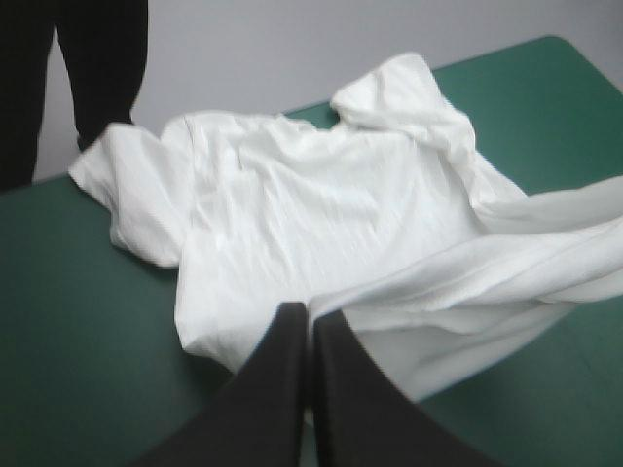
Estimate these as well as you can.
point-to-point distance the surface at x=153, y=326–the surface at x=202, y=194 (m):
0.12
3D distance between the surface at x=329, y=154 and the surface at x=581, y=449 (m):
0.34
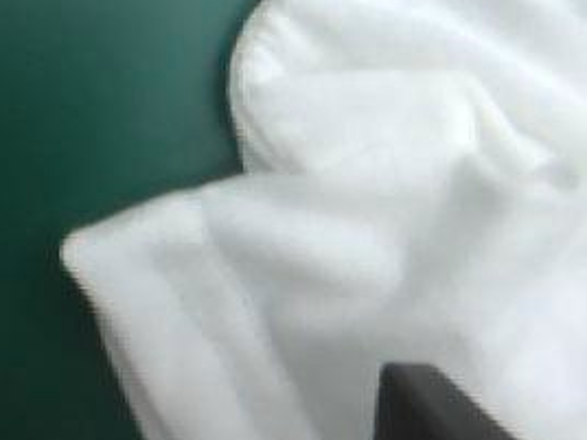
point-to-point distance the surface at x=298, y=220–the surface at x=196, y=7 (m):
0.03
3D distance between the surface at x=559, y=178 and the surface at x=224, y=296 (m):
0.05
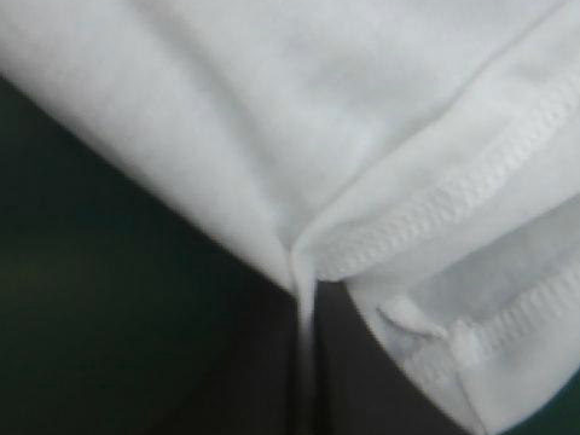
point-to-point distance the surface at x=122, y=274–the surface at x=215, y=366 (m):
0.03
3D distance between the surface at x=371, y=290 and the surface at x=244, y=372 (m):
0.03
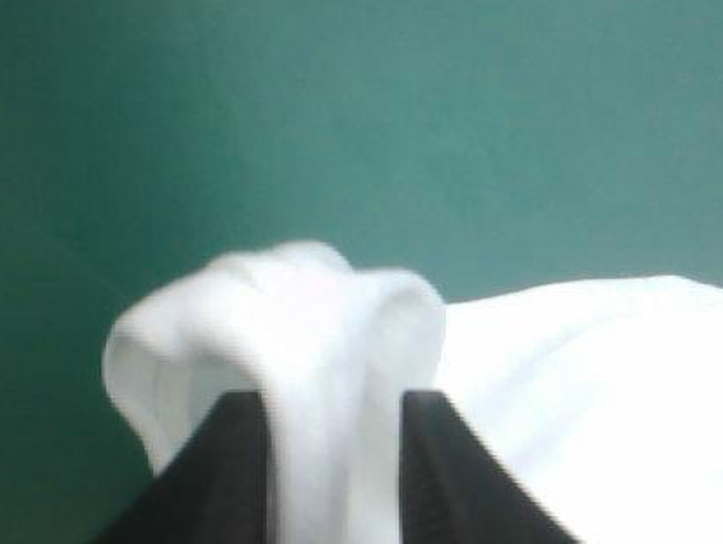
point-to-point distance the surface at x=483, y=166–the surface at x=699, y=354 (m):
0.07
3D distance between the surface at x=471, y=145 and the surface at x=408, y=147 (m):
0.02
